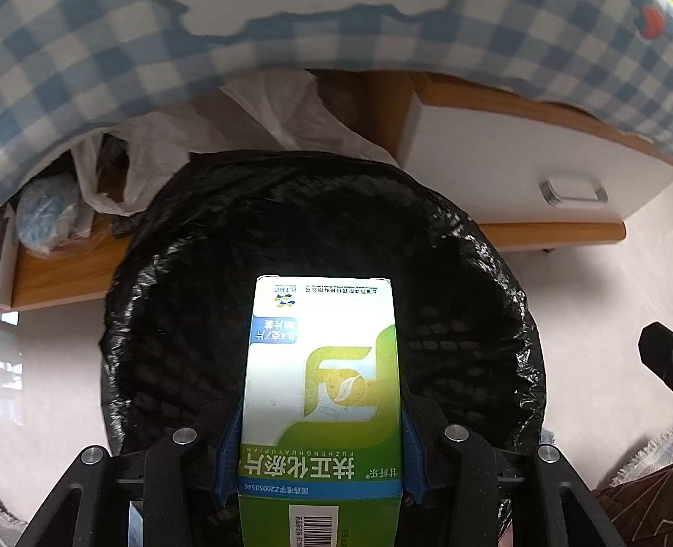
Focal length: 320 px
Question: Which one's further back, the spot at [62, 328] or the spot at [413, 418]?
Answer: The spot at [62, 328]

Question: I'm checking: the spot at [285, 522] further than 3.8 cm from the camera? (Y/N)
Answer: Y

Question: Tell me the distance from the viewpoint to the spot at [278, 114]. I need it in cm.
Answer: About 20.5 cm

